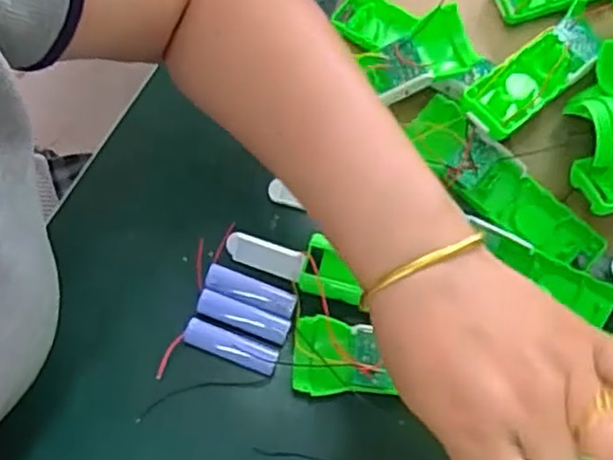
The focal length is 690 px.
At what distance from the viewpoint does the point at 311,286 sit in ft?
1.568

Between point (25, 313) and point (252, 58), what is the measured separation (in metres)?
0.167

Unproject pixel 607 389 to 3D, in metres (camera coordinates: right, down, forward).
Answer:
(0.114, 0.061, 0.266)

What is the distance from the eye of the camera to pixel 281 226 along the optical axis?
1.700 feet

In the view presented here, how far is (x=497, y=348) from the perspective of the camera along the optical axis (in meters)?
0.272

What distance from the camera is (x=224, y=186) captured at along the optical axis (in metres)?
0.520

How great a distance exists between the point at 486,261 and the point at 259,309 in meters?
0.210

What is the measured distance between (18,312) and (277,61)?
174 mm

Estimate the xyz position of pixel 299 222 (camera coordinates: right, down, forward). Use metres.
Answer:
(-0.006, -0.005, 0.517)

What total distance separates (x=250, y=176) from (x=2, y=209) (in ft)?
0.817

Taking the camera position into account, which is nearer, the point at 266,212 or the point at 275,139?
the point at 275,139

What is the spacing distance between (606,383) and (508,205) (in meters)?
0.258

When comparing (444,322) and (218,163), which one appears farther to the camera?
(218,163)

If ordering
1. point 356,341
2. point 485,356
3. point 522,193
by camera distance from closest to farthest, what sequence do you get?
point 485,356, point 356,341, point 522,193

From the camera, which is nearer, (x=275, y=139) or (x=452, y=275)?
(x=452, y=275)

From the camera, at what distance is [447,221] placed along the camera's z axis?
0.308m

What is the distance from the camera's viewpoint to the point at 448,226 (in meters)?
0.307

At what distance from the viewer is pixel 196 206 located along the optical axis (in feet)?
1.718

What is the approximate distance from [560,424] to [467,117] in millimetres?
279

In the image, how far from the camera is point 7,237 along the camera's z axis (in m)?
0.292

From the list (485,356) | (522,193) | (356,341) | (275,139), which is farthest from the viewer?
(522,193)

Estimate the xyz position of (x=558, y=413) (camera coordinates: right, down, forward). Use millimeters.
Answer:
(94, 68, 259)

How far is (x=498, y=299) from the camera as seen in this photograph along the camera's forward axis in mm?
290
